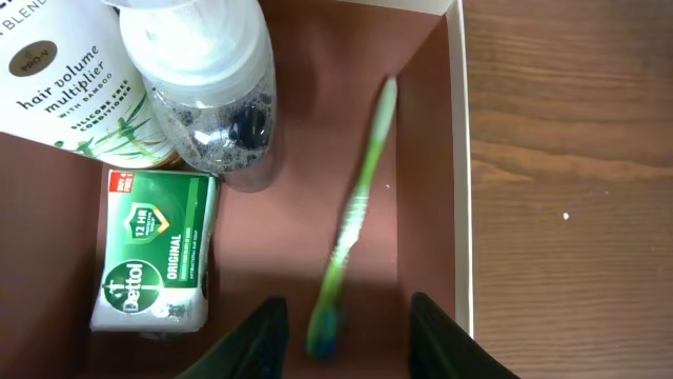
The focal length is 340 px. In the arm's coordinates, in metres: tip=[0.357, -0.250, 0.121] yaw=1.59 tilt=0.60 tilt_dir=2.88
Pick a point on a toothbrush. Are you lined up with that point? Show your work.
Toothbrush: at (323, 325)
Spot straight below the gripper: (300, 265)
Error right in the image ~ 0.015 m
Error up in the image ~ -0.037 m
Image right, in the arm's axes = (cos(yaw), sin(yaw)) = (cos(1.59), sin(1.59)) = (-0.019, 1.000)
Image up, in the arm's axes = (-sin(yaw), cos(yaw)) = (-1.000, -0.019)
Move = error right * image right + error up * image up = 0.015 * (-0.019, 1.000) + (-0.037) * (-1.000, -0.019) = (0.037, 0.016) m
Target = tip + move = (0.357, -0.250) + (0.037, 0.016) = (0.394, -0.234) m
Length of the move = sqrt(0.037**2 + 0.016**2) = 0.040 m
Lined up (within 0.02 m)? 0.040 >= 0.02, so no
